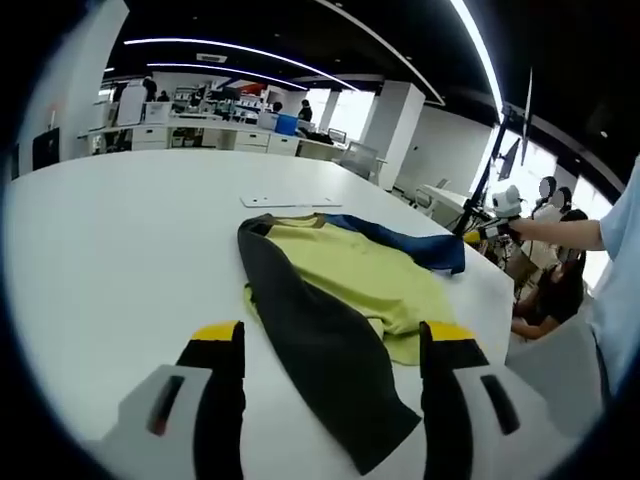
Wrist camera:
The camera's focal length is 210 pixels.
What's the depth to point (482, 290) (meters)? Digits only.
0.43
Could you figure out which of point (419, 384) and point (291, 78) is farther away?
point (291, 78)
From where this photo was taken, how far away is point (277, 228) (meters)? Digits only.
0.37
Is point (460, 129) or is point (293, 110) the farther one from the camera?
point (293, 110)
